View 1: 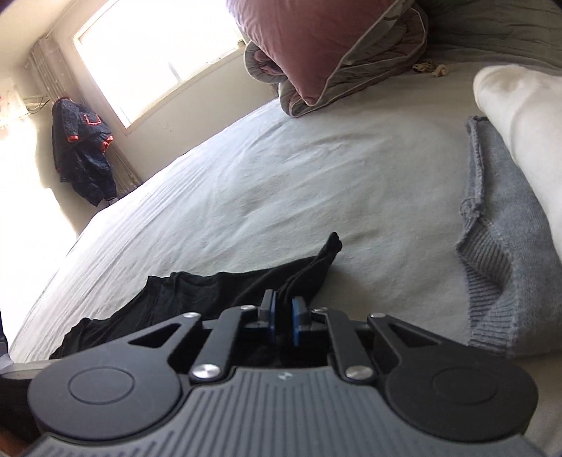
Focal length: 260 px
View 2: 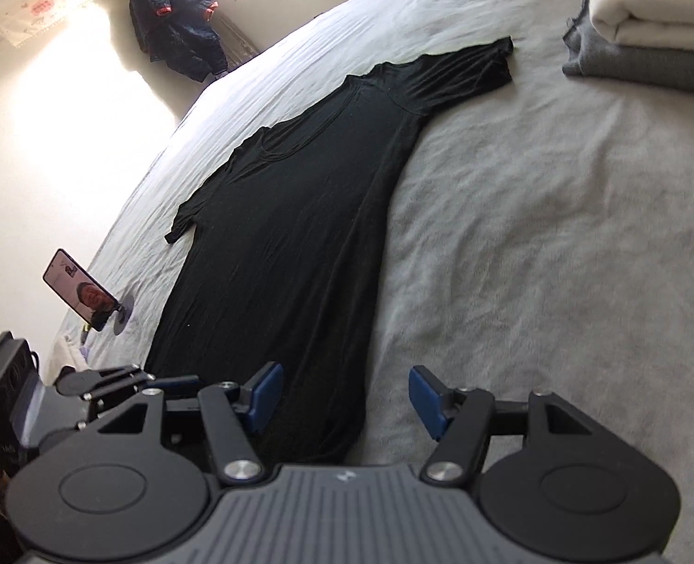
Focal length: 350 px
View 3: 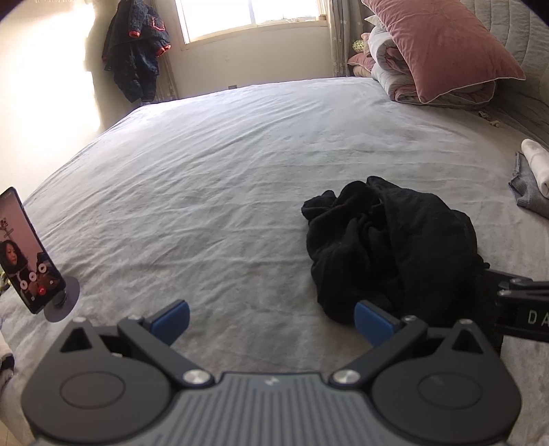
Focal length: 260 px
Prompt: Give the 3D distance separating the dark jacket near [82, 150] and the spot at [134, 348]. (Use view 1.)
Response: About 101.8 inches

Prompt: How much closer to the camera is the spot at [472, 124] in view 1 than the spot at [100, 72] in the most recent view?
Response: 56.2 inches

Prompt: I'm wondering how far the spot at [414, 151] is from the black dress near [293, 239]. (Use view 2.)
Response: About 5.5 inches

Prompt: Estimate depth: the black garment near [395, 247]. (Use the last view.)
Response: About 9.1 inches

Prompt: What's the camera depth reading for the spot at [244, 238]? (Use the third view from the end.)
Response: About 11.2 inches

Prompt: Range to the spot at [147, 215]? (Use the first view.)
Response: About 25.8 inches

